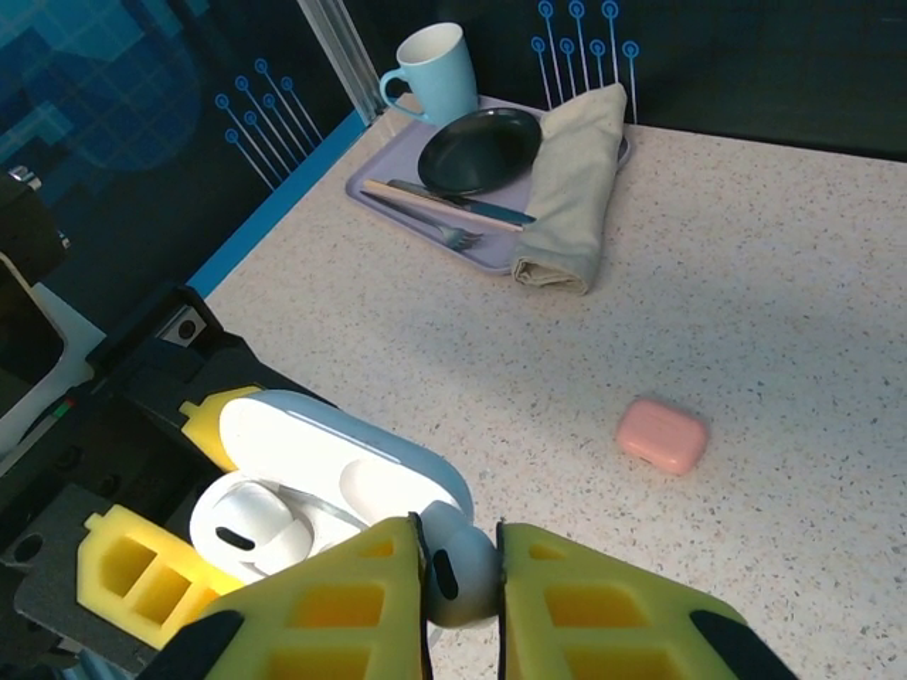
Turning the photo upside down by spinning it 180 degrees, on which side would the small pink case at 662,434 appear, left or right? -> Left
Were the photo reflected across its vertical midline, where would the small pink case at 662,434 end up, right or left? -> Left
